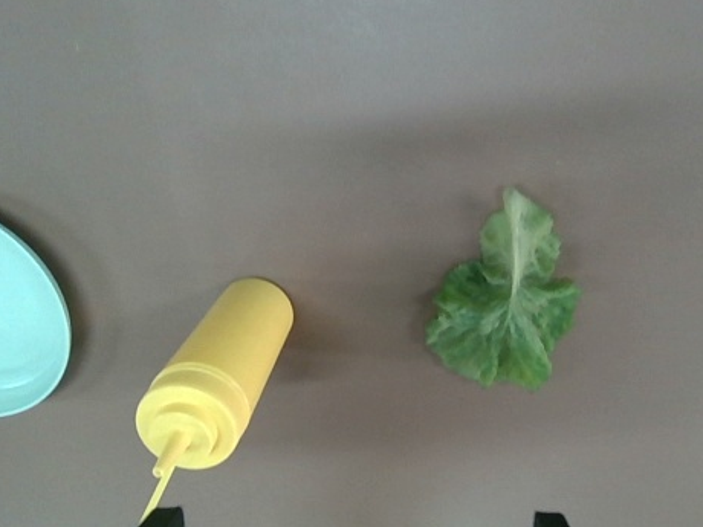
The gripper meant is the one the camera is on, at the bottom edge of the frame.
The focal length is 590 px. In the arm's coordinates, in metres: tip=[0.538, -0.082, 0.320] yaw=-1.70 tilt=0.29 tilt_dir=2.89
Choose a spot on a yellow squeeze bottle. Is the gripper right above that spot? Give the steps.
Yellow squeeze bottle: pixel (194, 413)
Spot straight below the gripper: (399, 224)
Error right in the picture ≈ -0.112 m
Error up in the picture ≈ -0.064 m
Picture right, in the arm's axes = (cos(yaw), sin(yaw)) = (cos(-1.70), sin(-1.70)) = (-0.129, -0.992)
Picture up, in the arm's axes = (-sin(yaw), cos(yaw)) = (0.992, -0.129)
Move = error right × picture right + error up × picture up = -0.112 × (-0.129, -0.992) + (-0.064) × (0.992, -0.129) = (-0.049, 0.119) m
Target = tip + move = (0.538, -0.082) + (-0.049, 0.119) = (0.489, 0.037) m
Distance to move = √((-0.049)² + 0.119²) = 0.129 m
Lined up (within 0.02 m)? 0.129 ≥ 0.02, so no
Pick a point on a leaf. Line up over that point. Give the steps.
Leaf: pixel (503, 315)
Spot straight below the gripper: (399, 224)
Error right in the picture ≈ 0.082 m
Error up in the picture ≈ -0.070 m
Picture right, in the arm's axes = (cos(yaw), sin(yaw)) = (cos(-1.70), sin(-1.70)) = (-0.129, -0.992)
Picture up, in the arm's axes = (-sin(yaw), cos(yaw)) = (0.992, -0.129)
Move = error right × picture right + error up × picture up = 0.082 × (-0.129, -0.992) + (-0.070) × (0.992, -0.129) = (-0.080, -0.072) m
Target = tip + move = (0.538, -0.082) + (-0.080, -0.072) = (0.458, -0.154) m
Distance to move = √((-0.080)² + (-0.072)²) = 0.108 m
Lined up to begin with (within 0.02 m)? 0.108 ≥ 0.02, so no
